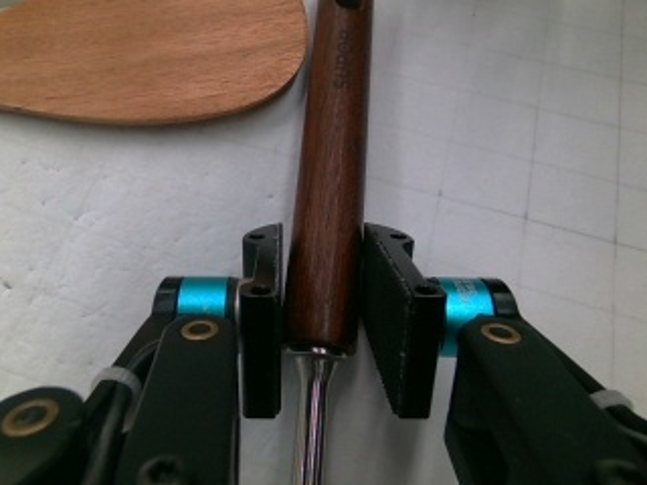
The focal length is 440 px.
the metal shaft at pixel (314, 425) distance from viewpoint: 0.084 m.
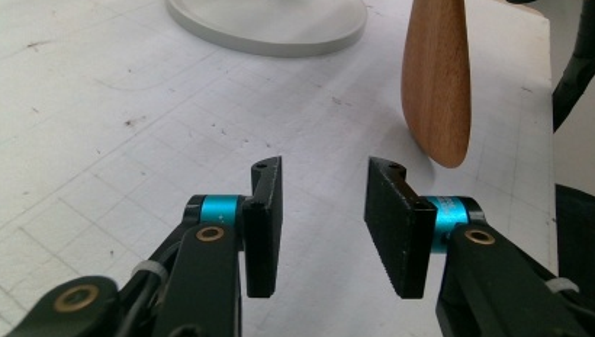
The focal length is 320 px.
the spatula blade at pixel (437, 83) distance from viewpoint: 0.178 m.
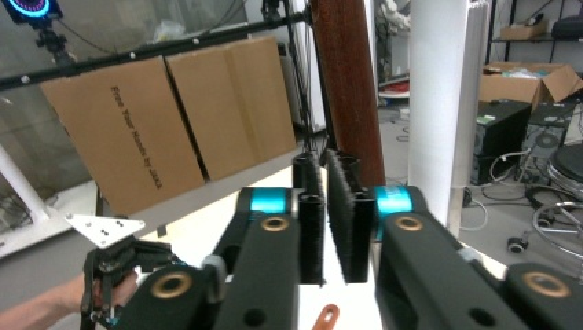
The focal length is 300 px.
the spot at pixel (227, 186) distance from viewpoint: 2.160 m.
